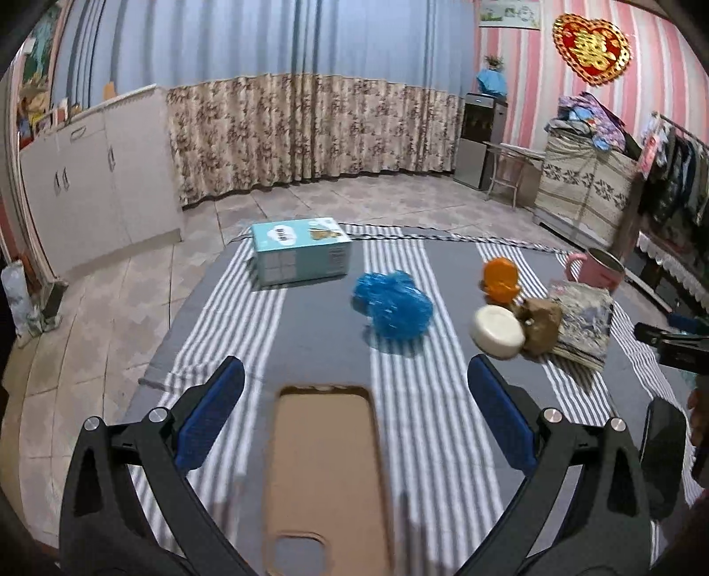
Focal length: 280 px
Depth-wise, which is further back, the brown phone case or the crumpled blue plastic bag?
The crumpled blue plastic bag, I'd say.
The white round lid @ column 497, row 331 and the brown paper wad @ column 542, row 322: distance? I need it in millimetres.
Around 48 millimeters, point to point.
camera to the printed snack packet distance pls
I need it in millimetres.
Roughly 219 millimeters.
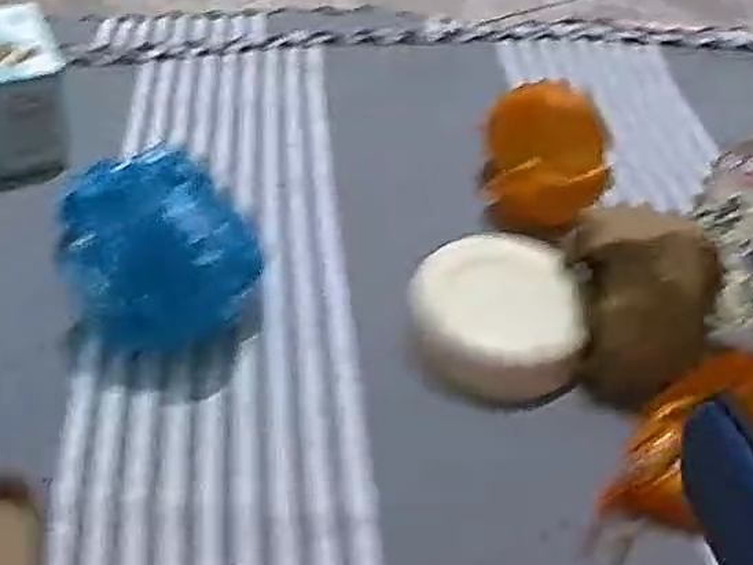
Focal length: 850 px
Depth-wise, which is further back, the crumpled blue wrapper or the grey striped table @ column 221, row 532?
The crumpled blue wrapper, I'd say.
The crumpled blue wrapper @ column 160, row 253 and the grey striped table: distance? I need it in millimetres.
Around 81 millimeters, point to point.
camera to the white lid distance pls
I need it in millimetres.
Roughly 250 millimeters.
